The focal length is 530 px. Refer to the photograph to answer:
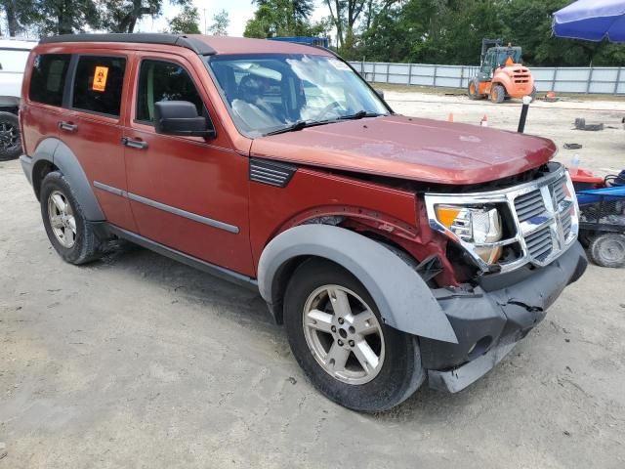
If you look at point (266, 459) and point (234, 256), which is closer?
point (266, 459)

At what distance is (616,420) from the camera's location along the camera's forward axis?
2.86 meters

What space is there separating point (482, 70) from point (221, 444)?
25707 millimetres

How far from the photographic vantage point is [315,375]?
10.1ft

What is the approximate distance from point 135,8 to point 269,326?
3574cm

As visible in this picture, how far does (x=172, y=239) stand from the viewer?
12.7 feet

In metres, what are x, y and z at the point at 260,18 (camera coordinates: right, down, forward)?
(-4.75, -19.65, 48.31)

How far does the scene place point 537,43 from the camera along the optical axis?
147 ft

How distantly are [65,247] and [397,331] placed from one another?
3.66 meters

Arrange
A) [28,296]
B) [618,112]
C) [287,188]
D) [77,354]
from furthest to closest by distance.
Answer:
1. [618,112]
2. [28,296]
3. [77,354]
4. [287,188]

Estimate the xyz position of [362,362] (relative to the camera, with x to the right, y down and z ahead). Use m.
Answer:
(0.27, 0.68, 2.81)

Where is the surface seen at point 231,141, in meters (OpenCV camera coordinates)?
(-0.48, -0.56, 3.20)

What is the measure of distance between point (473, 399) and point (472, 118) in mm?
15615

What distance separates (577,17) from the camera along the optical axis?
24.9 feet

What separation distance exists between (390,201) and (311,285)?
0.68 m

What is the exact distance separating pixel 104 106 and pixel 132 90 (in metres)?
0.40

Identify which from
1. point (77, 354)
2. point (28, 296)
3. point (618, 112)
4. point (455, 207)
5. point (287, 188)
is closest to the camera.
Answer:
point (455, 207)

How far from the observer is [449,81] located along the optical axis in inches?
1359

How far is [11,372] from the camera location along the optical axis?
10.9 feet

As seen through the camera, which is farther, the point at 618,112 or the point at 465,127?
the point at 618,112

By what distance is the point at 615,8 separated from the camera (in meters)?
7.00

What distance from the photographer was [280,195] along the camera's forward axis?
302cm
